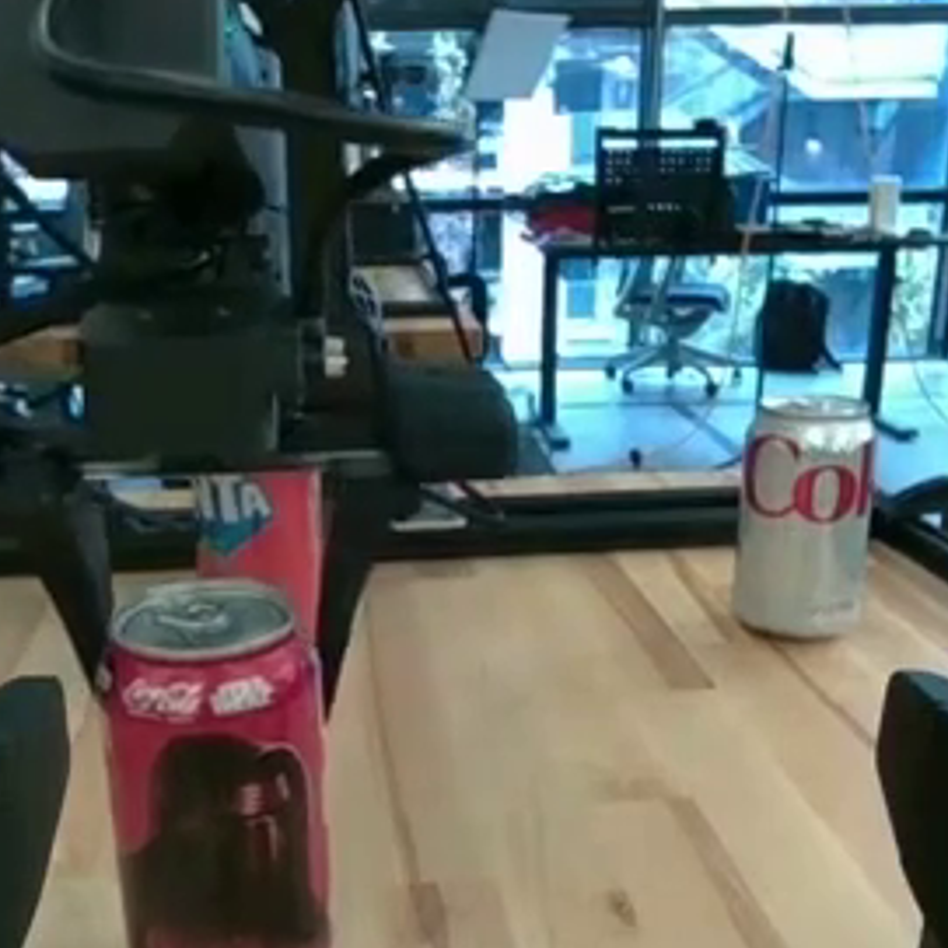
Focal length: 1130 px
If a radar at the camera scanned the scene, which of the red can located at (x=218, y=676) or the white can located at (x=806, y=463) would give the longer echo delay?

the white can

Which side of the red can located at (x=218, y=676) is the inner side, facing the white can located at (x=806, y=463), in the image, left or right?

right

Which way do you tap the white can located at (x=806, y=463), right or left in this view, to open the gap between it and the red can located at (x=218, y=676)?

right

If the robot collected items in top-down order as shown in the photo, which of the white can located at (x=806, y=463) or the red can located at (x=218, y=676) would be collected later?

the red can

